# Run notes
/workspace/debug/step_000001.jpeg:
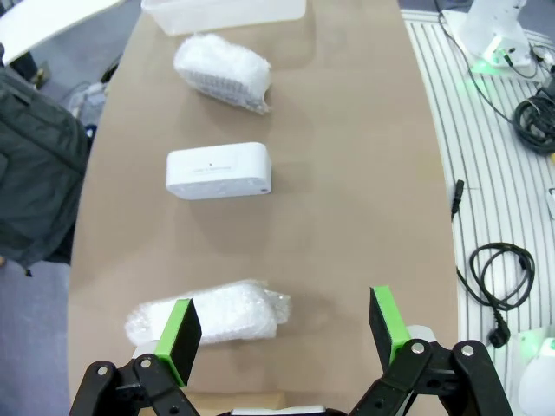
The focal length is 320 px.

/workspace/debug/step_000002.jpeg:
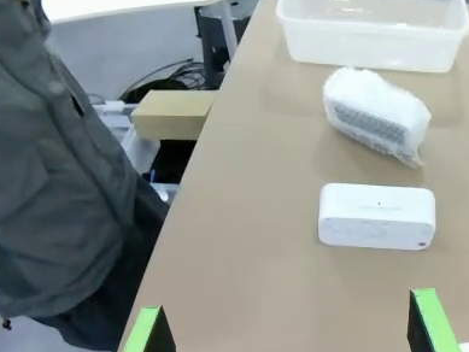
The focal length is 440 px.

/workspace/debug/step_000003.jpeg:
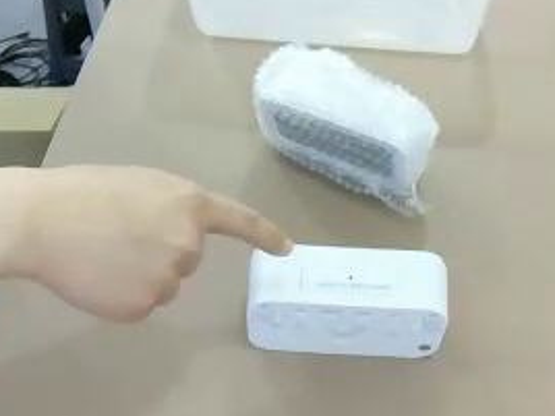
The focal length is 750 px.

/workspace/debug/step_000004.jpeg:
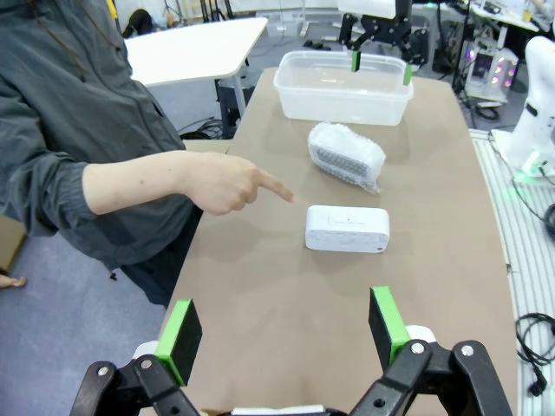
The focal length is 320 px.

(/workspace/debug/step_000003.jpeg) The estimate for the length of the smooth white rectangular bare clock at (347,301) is 13 cm.
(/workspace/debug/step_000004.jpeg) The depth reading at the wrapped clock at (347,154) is 57 cm.
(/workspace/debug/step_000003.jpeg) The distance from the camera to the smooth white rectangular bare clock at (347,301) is 48 cm.
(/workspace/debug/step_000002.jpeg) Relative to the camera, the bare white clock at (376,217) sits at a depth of 48 cm.
